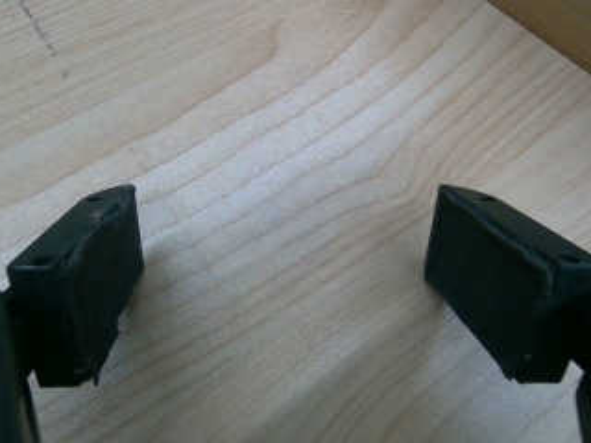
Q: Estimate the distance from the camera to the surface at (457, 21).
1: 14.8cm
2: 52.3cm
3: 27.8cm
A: 1
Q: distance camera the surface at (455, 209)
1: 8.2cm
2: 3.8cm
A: 1
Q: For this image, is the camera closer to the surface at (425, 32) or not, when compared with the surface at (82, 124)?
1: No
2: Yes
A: 1
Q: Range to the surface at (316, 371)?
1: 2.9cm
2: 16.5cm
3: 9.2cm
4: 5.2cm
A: 3
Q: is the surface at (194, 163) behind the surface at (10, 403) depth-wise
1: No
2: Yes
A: 2
